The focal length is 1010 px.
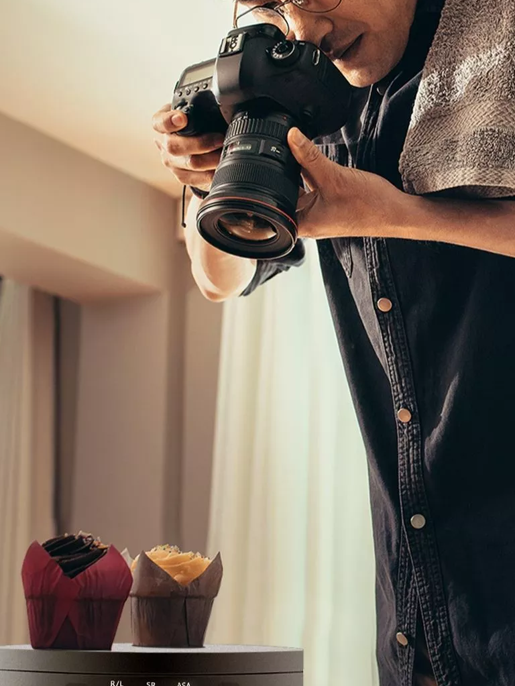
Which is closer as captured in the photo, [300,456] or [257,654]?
[257,654]

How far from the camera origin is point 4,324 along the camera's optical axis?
3100mm

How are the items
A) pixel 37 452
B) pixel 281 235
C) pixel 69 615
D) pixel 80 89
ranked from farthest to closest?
pixel 37 452 > pixel 80 89 > pixel 69 615 > pixel 281 235

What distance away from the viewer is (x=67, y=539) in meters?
0.94

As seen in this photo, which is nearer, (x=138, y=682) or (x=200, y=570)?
(x=138, y=682)

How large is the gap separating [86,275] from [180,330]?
336mm

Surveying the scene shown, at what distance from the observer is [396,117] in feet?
2.64

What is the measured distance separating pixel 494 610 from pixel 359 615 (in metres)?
1.61

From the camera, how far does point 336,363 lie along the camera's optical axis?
96.8 inches

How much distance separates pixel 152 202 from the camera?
2.96 meters

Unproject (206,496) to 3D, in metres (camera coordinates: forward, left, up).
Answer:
(2.79, 0.14, -0.42)

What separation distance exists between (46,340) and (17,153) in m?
0.73

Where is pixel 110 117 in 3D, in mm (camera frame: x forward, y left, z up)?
(2555, 372, 573)

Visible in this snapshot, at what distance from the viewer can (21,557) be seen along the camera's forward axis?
112 inches

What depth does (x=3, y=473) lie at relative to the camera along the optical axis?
9.64ft

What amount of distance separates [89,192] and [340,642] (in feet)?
4.38

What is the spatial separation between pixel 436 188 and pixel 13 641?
7.73 ft

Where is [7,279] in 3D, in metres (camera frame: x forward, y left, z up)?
(3.13, 0.78, 0.20)

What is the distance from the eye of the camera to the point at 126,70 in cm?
234

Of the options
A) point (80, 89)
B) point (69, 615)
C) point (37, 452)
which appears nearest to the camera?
point (69, 615)

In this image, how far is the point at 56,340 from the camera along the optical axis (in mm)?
3160

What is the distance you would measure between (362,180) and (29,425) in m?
2.40

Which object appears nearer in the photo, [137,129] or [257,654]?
[257,654]
